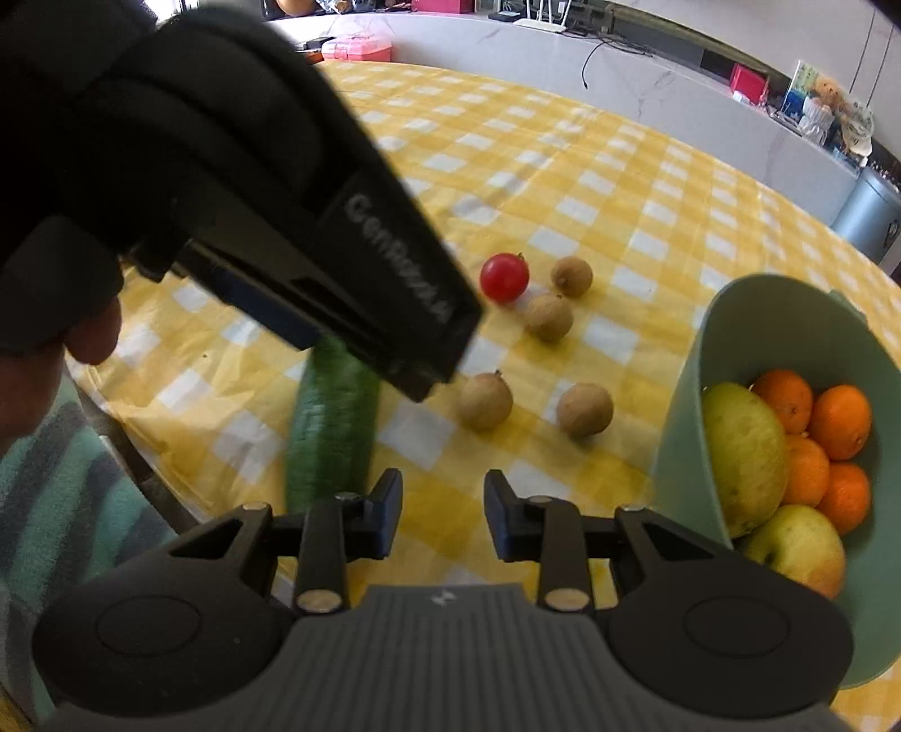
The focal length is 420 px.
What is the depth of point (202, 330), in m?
0.232
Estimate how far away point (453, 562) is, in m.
0.169
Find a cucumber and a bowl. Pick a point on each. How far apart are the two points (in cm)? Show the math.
Cucumber: pixel (333, 425), depth ≈ 16.2 cm
Bowl: pixel (761, 324), depth ≈ 17.3 cm
Gap across the image ≈ 21.5 cm
Depth gap = 17.3 - 16.2 = 1.1 cm
Total distance = sqrt(gap across the image^2 + depth gap^2) = sqrt(21.5^2 + 1.1^2) = 21.5 cm
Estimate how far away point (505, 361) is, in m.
0.225
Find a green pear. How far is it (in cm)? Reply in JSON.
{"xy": [746, 436], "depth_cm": 13.4}
